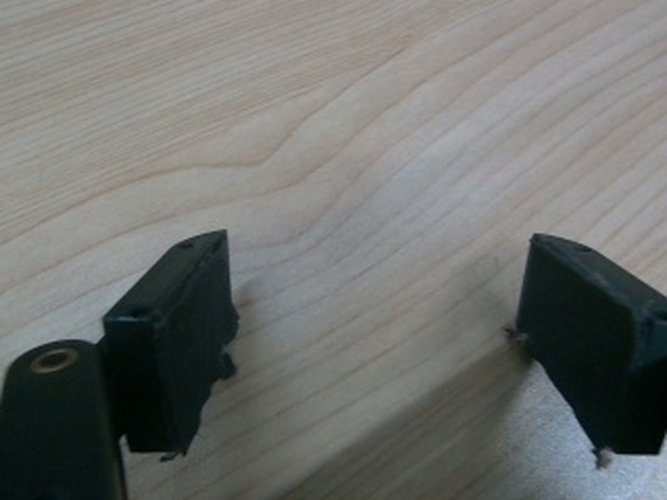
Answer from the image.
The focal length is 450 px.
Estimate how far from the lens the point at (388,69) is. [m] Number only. 0.137
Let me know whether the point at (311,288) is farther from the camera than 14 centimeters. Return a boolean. False
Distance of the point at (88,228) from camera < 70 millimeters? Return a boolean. False
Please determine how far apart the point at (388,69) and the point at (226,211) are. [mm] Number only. 66
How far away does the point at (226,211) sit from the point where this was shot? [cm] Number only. 11.7
